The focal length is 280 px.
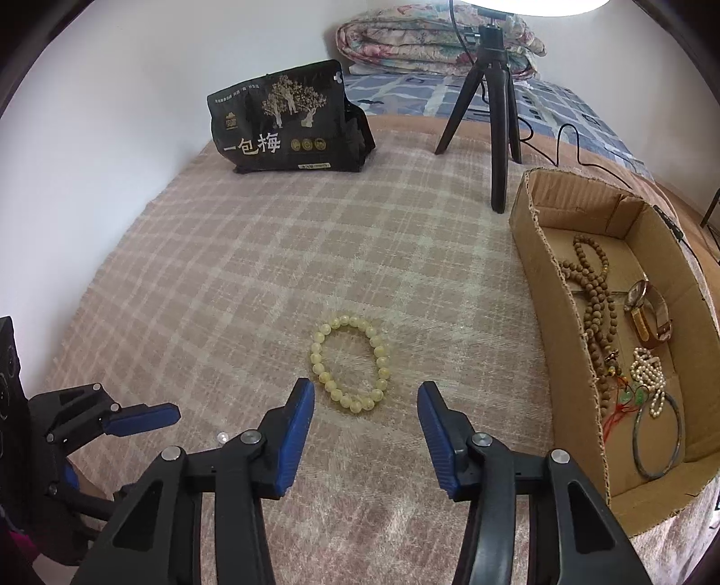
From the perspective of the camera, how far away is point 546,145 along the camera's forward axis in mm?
311

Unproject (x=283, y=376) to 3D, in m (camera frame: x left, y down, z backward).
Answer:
(0.055, 0.045, -0.185)

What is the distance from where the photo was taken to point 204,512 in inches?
5.43

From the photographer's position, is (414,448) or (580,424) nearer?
(580,424)

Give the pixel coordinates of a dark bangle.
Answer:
[657, 437]

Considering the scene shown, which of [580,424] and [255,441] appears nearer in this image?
[255,441]

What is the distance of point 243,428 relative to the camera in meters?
0.169

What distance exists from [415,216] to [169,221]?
367 millimetres

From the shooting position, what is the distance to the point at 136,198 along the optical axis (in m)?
0.375

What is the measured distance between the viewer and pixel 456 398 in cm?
15.9

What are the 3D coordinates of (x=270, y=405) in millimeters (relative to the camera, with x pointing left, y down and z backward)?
(63, 63, -176)

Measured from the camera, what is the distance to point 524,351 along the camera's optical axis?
16.5 centimetres

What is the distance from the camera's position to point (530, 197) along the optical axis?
0.507 ft

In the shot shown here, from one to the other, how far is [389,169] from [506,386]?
0.269 m

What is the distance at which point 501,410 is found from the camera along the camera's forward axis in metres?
0.149

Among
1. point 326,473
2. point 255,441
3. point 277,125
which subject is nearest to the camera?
point 255,441

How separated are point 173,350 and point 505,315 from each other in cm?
28.3

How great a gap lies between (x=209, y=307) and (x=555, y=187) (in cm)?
33.3
